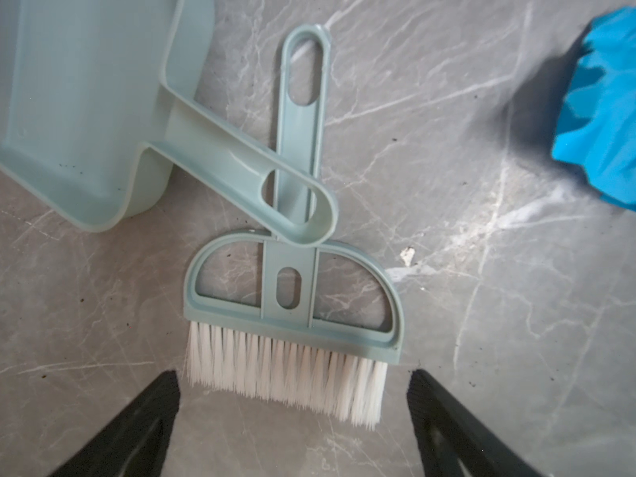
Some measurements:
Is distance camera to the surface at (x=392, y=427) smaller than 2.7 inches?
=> No.
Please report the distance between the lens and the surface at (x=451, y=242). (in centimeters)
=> 11.9
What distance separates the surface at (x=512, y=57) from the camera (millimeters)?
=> 100
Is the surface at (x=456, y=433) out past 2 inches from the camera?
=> Yes.
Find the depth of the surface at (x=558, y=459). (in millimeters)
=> 140
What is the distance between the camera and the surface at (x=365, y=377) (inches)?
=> 5.4
